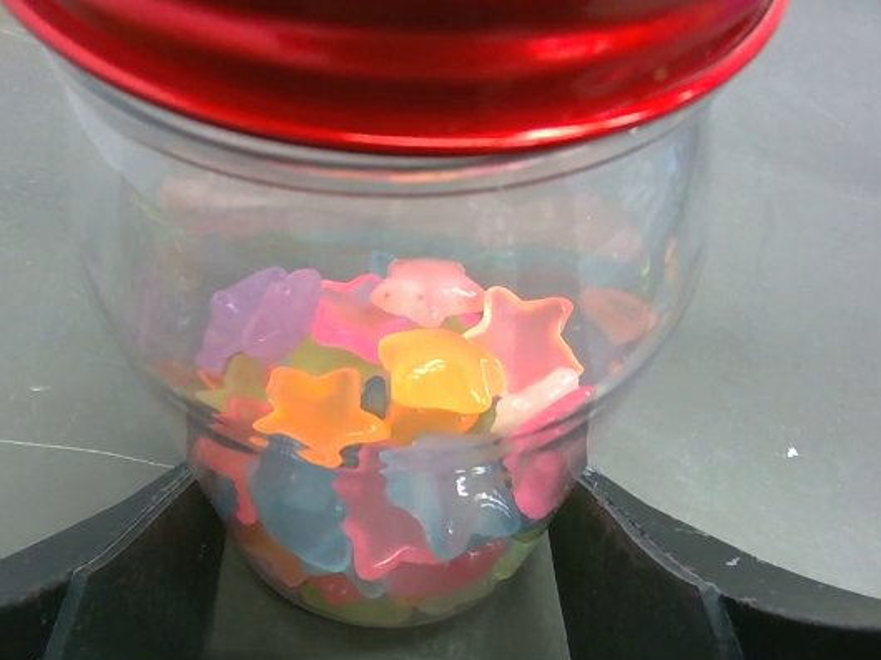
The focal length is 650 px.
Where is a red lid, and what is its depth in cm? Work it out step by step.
Location: (507, 65)
Edges: (88, 70), (737, 70)
Size in the image = 737 − 88 = 649 px
Physical size ≈ 24.0 cm
Depth = focal length × physical size ÷ size in the image = 650 × 24.0 ÷ 649 = 24.0 cm
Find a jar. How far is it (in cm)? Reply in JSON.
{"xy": [389, 226], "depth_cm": 19.6}
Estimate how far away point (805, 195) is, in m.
0.21
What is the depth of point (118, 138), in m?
0.21
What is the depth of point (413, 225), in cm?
19.7
